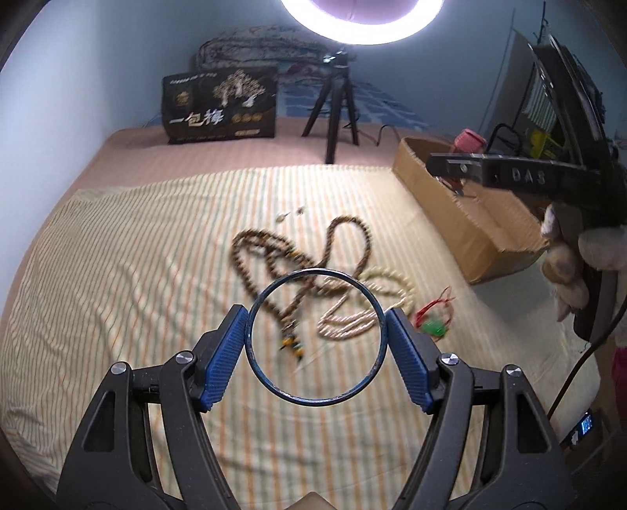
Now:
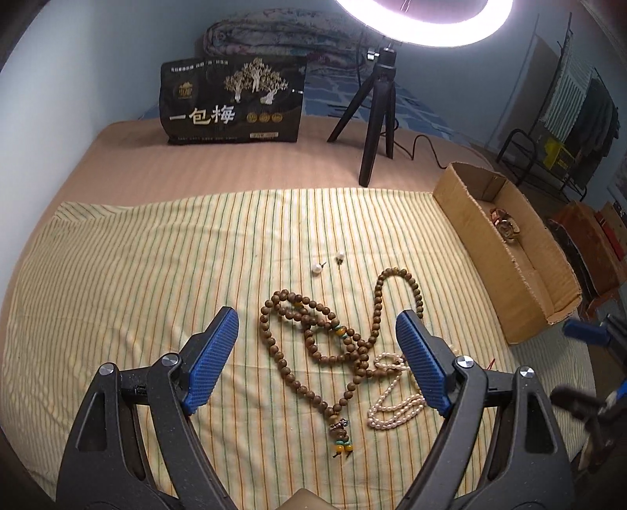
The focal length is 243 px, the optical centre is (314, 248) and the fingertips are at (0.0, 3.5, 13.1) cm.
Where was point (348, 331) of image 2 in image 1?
[302, 254]
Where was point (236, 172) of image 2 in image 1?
[223, 160]
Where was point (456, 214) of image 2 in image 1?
[409, 178]
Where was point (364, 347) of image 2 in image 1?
[315, 267]
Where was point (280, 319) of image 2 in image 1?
[248, 249]
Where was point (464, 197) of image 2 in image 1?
[411, 161]
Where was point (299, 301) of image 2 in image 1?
[264, 235]
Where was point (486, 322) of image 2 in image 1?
[442, 262]
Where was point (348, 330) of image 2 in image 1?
[302, 254]
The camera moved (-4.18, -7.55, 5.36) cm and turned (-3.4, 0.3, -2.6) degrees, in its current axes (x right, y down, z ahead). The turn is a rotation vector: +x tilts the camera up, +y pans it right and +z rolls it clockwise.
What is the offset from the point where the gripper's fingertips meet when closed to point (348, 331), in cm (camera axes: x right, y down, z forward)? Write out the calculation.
Same point in image 1: (302, 254)
Lens distortion: small
Corrected for the turn = (302, 254) rotated by (3.4, -0.3, 2.6) degrees = (301, 239)
Disparity in y = 239 - 331 = -92 px
Pixels from centre = 239 - 248 = -9 px
Depth = (focal length · move down - pixels from centre · move ahead) / disparity = (243 · (-7.55) - (-9) · 5.36) / (-92) = (-1834.65 - (-48.24)) / (-92) = -1786.41 / (-92) = 19.4 cm
Right of the camera ≈ 2.9 cm
Down from the camera ≈ 7.0 cm
From the fingertips = (right, down, depth) - fingertips = (2.9, 7.0, 19.4) - (0.0, 3.5, 13.1) = (2.9, 3.5, 6.3) cm
Would closing now pinch that exact spot? no
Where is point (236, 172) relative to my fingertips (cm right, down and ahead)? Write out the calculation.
Same point in image 1: (223, 160)
Lens distortion: too large to triangulate
Depth by eye ≈ 30.9 cm
Right of the camera ≈ -10.7 cm
Down from the camera ≈ -10.4 cm
From the fingertips = (right, down, depth) - fingertips = (-10.7, -10.4, 30.9) - (0.0, 3.5, 13.1) = (-10.7, -13.9, 17.8) cm
Would closing now pinch that exact spot? no
